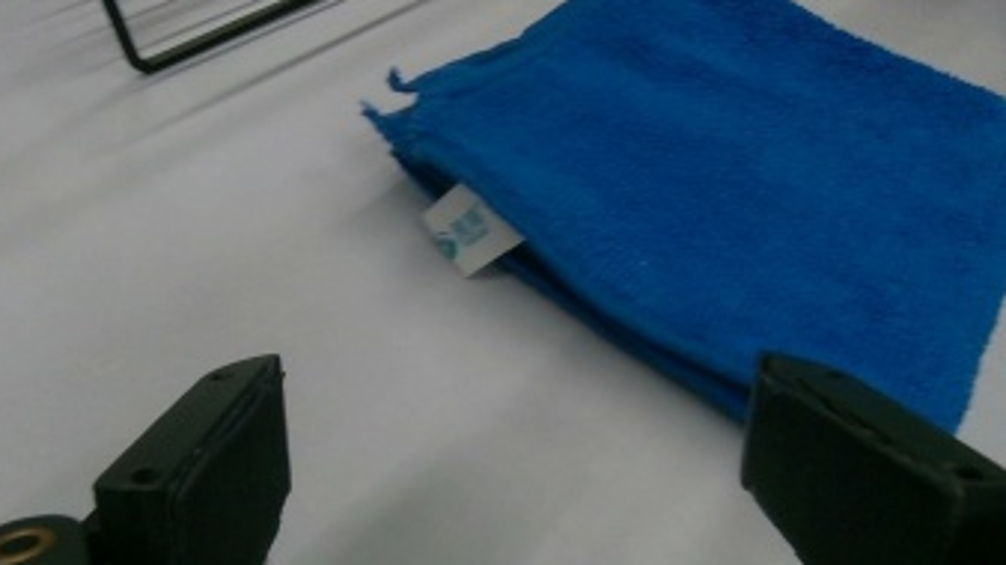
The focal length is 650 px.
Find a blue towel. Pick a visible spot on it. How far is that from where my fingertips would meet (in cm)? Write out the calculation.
Where the fingertips would meet: at (502, 397), depth ≈ 11.4 cm
Blue towel: at (763, 188), depth ≈ 17.8 cm
Forward = object depth - fingertip depth = 17.8 - 11.4 = 6.4 cm
Right of the fingertips ≈ 7.8 cm
Down from the fingertips ≈ -5.3 cm
Distance = sqrt(forward^2 + right^2 + down^2) = sqrt(6.4^2 + 7.8^2 + (-5.3)^2) = 11.4 cm
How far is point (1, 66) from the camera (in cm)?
20.8
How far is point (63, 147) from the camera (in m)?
0.191
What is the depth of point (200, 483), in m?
0.069
